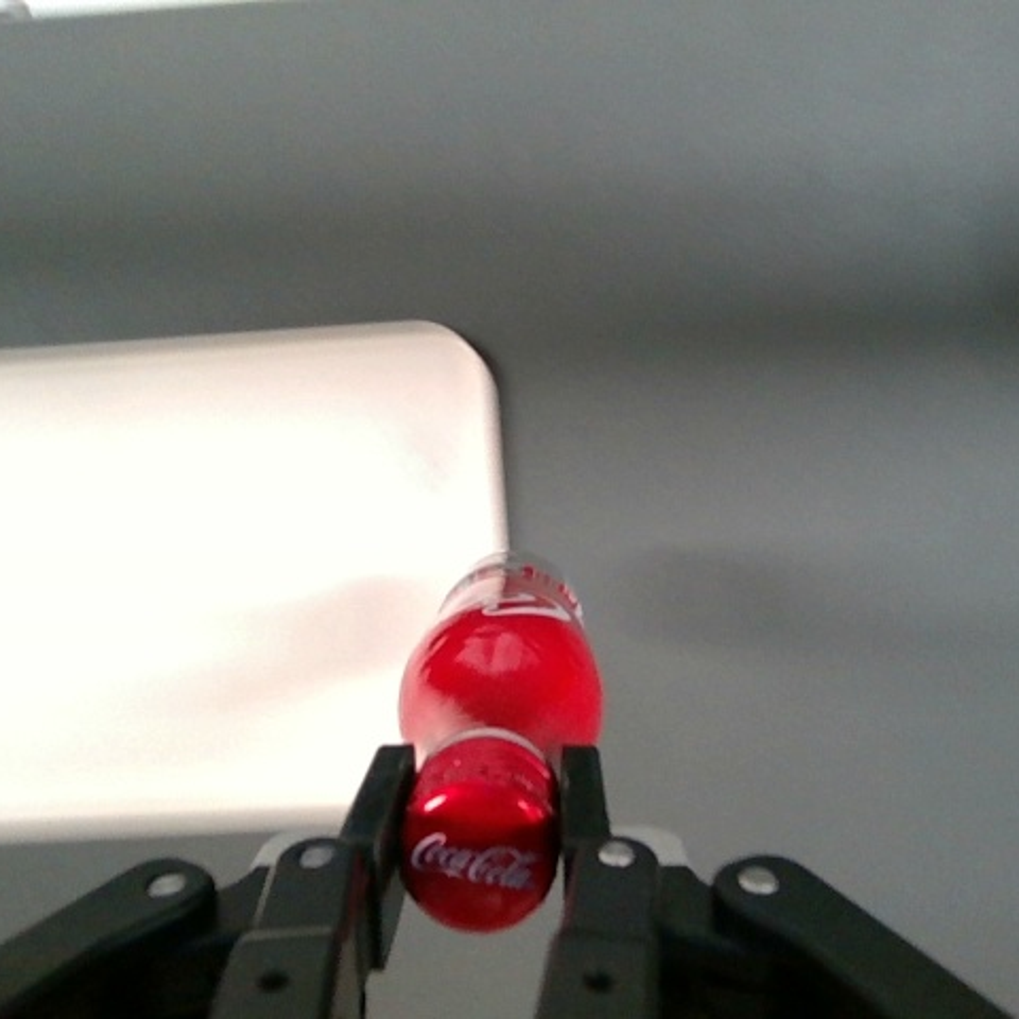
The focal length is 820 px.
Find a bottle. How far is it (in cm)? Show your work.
Pixel: (502, 688)
Edges: (410, 741), (595, 741)
Span in the image = 595 - 410 = 185 px
True span ≈ 4.0 cm
Distance from the camera = focal length · true span / span in the image = 820 · 4.0 / 185 = 17.7 cm
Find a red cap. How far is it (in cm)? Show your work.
Pixel: (482, 839)
Edges: (479, 731), (479, 930)
Span in the image = 930 - 731 = 199 px
True span ≈ 3.0 cm
Distance from the camera = focal length · true span / span in the image = 820 · 3.0 / 199 = 12.4 cm
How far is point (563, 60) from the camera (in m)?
0.414
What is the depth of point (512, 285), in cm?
42.5
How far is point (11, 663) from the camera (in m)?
0.446
